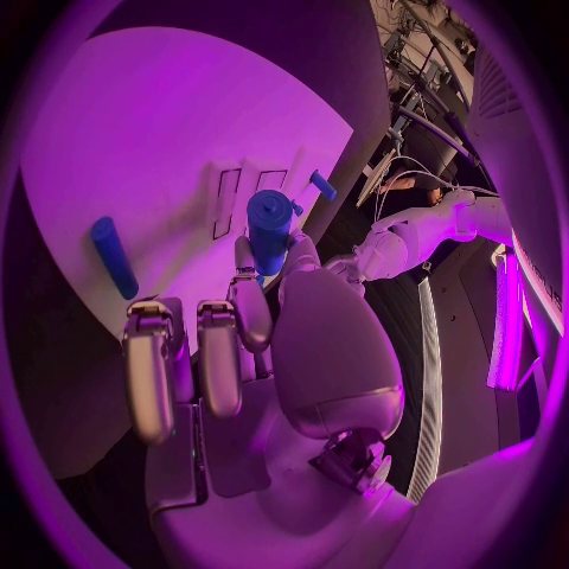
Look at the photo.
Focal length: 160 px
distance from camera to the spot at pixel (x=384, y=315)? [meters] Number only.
1.459

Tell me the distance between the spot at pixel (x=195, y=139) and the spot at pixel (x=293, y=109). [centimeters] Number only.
9.7

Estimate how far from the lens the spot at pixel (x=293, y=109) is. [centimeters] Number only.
11.5

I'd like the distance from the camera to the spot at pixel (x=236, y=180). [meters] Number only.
0.112

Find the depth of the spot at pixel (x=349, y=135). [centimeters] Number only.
23.9

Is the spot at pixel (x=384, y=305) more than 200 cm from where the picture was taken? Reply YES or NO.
NO

